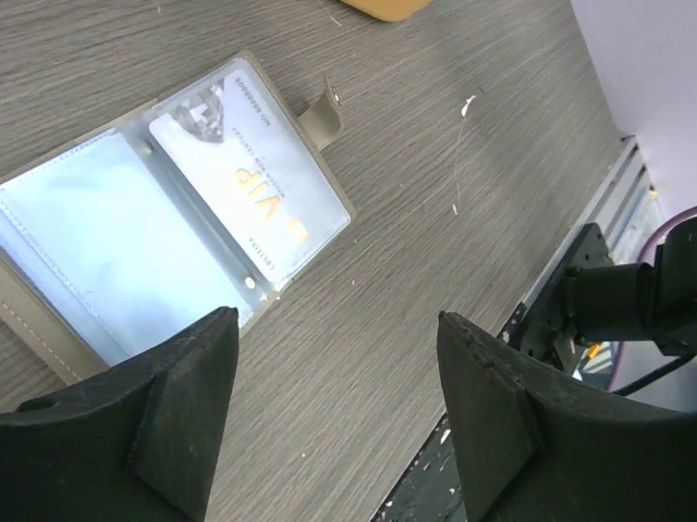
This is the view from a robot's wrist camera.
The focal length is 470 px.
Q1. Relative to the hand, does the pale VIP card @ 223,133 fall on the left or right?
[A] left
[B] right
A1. A

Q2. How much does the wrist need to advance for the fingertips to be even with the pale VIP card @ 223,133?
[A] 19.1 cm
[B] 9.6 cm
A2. B

